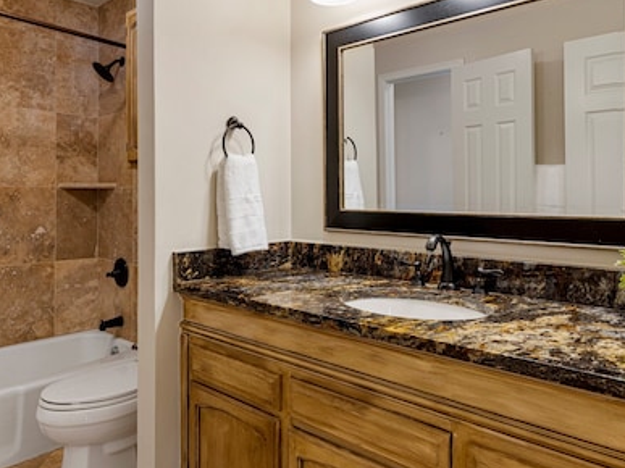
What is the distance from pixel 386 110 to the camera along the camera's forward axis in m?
1.85

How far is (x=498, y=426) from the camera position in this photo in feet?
3.29

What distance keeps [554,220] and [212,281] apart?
44.2 inches

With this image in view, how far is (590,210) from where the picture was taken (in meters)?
1.43

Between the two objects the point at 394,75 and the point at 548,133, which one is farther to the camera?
the point at 394,75

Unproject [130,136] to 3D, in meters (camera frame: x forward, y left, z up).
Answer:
(2.54, 0.96, 0.51)

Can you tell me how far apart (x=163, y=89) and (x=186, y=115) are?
4.7 inches

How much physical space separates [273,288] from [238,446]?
49 cm

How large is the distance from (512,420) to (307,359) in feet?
1.76

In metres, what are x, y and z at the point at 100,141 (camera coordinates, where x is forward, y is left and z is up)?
(3.17, 1.39, 0.61)

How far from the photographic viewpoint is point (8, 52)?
2.75 meters

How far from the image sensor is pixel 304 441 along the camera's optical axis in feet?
4.46

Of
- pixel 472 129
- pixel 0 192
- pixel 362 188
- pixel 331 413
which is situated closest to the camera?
pixel 331 413

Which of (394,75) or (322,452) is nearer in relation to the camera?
(322,452)

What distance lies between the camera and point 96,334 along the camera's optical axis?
3.15m

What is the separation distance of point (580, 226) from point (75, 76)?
2948 mm

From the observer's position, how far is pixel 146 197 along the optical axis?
1.71m

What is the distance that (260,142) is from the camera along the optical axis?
80.3 inches

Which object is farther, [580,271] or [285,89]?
[285,89]

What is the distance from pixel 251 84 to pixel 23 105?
67.4 inches

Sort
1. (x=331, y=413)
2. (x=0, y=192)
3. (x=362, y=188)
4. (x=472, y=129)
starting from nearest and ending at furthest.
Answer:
(x=331, y=413)
(x=472, y=129)
(x=362, y=188)
(x=0, y=192)

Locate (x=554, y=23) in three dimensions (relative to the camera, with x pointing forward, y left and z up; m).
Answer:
(1.45, -0.71, 0.62)

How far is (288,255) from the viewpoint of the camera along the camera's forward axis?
84.7 inches
